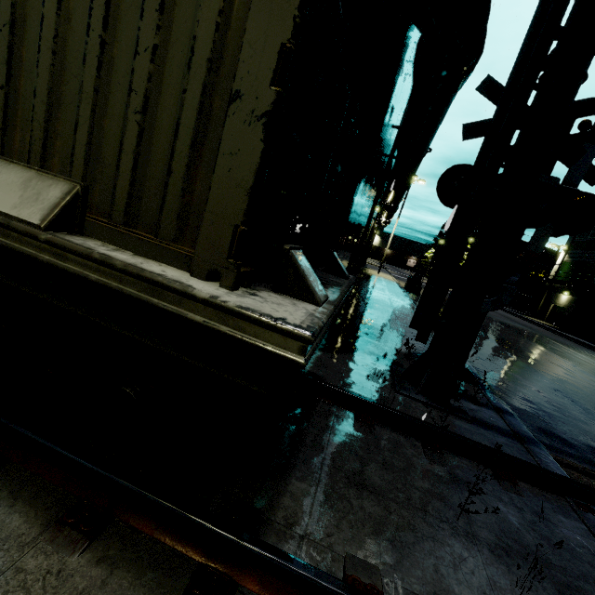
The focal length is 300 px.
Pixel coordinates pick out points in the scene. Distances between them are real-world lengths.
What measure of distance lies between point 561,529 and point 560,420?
4.57 m

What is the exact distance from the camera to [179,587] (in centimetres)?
147

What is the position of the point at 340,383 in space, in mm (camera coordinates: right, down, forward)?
(603, 1199, 4148)

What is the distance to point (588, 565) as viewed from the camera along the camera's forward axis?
7.75 feet

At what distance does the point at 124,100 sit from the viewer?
1414mm

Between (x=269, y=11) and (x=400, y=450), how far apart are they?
350 centimetres

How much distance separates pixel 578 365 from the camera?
44.8ft

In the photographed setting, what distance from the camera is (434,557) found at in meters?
2.04

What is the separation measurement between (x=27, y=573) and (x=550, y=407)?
885 cm

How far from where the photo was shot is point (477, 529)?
2.38 meters

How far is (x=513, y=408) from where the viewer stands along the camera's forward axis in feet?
19.6

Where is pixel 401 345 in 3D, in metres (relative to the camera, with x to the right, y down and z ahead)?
(2.44, 1.13, 6.99)

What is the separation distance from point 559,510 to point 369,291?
12.4 metres

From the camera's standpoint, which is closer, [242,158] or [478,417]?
[242,158]

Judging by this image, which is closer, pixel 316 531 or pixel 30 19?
pixel 30 19

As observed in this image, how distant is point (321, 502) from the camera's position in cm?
219

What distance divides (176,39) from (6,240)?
121 cm

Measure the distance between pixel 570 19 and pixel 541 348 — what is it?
16.5 meters

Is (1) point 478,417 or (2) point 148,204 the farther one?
(1) point 478,417

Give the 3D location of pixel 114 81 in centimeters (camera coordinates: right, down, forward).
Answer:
(-87, -103, 141)

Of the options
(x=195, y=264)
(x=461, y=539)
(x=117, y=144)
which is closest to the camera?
(x=195, y=264)

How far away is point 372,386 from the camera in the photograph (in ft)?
14.3

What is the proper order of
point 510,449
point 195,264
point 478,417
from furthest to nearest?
point 478,417 > point 510,449 > point 195,264
